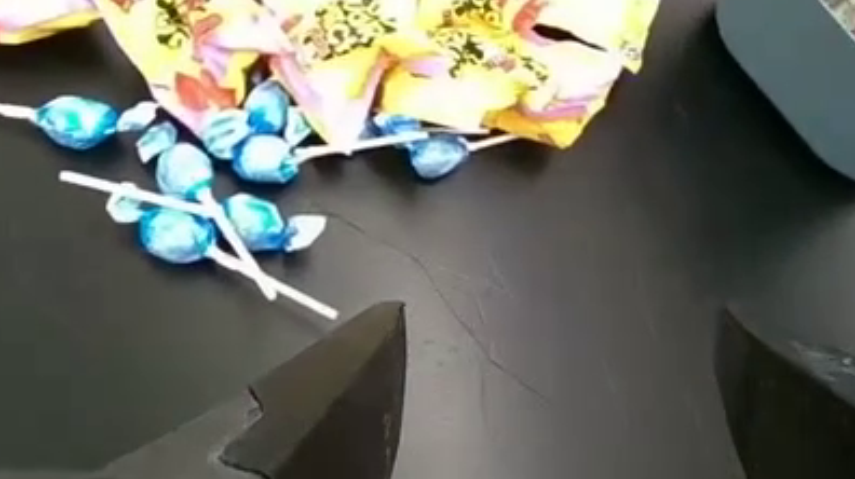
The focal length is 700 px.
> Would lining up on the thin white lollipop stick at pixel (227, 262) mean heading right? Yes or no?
no
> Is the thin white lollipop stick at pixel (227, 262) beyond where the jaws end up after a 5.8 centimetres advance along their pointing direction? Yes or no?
yes
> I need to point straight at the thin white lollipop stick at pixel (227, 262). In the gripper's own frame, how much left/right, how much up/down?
11.1 centimetres to the left / 5.4 centimetres down
